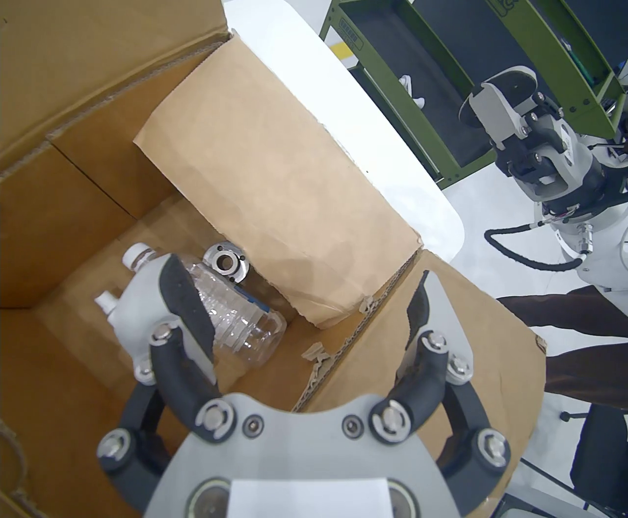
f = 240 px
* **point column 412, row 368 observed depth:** 8 cm.
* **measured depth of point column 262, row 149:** 18 cm.
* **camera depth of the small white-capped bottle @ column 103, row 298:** 23 cm.
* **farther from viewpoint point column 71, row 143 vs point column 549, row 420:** Point column 549, row 420.
